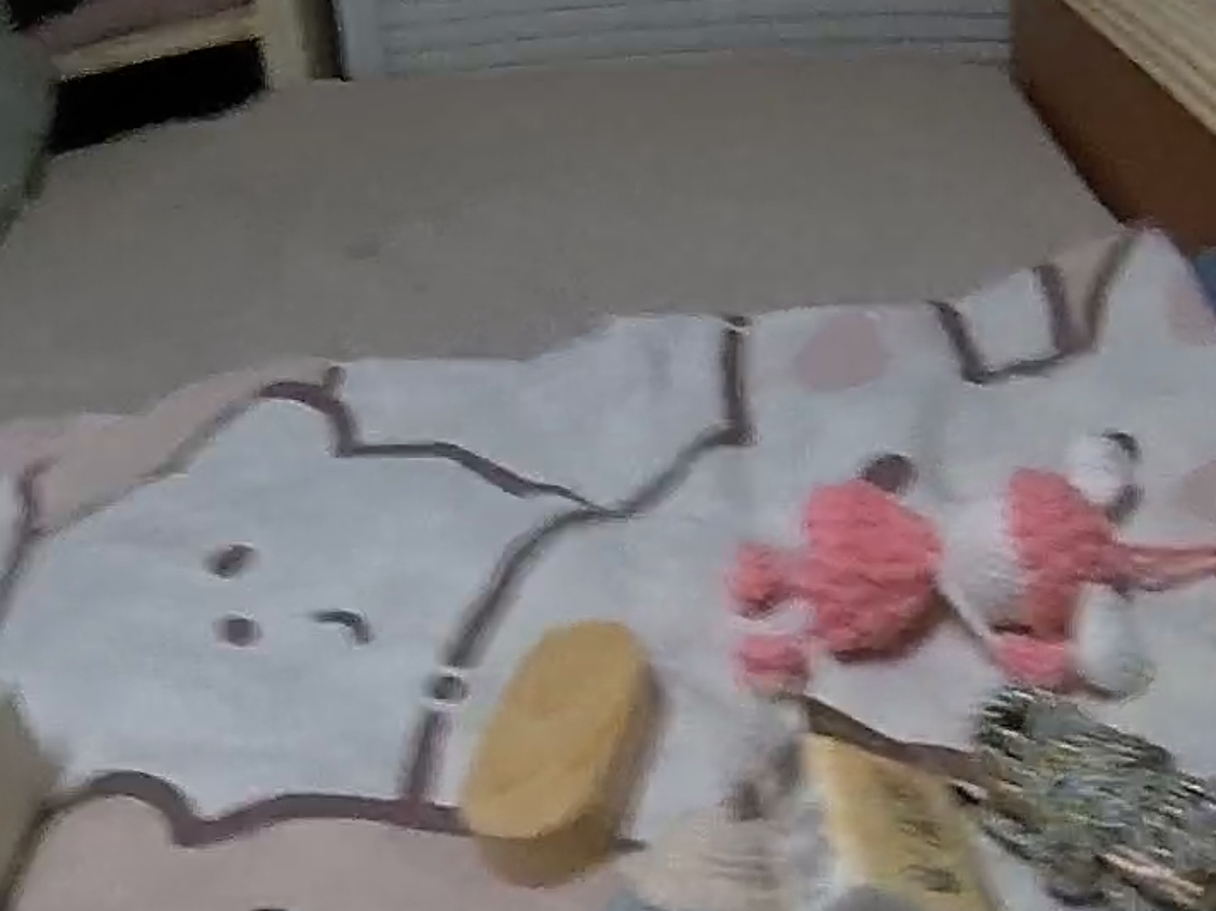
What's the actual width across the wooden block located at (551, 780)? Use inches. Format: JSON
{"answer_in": 1.9}
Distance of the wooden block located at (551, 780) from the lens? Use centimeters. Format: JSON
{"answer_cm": 35.9}
